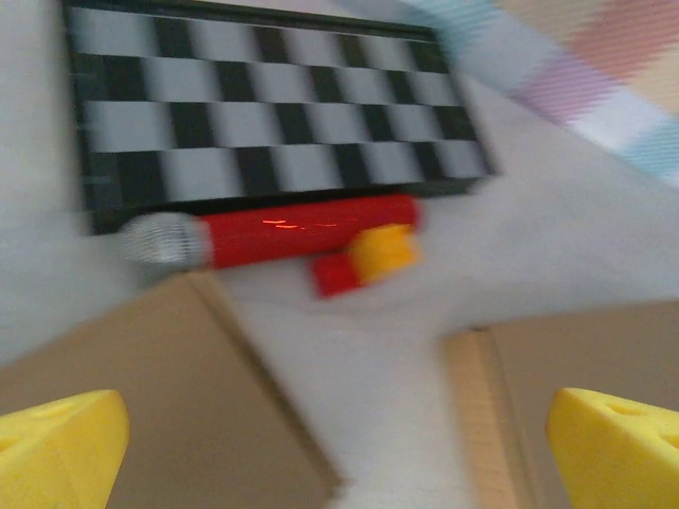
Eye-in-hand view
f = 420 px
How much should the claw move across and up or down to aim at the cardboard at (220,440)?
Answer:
left: 6.1 centimetres, down: 11.5 centimetres
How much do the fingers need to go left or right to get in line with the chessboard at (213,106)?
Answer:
left: 9.0 centimetres
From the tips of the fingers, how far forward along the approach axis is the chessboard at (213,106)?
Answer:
26.0 centimetres
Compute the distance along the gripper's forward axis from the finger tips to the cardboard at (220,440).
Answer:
8.9 centimetres
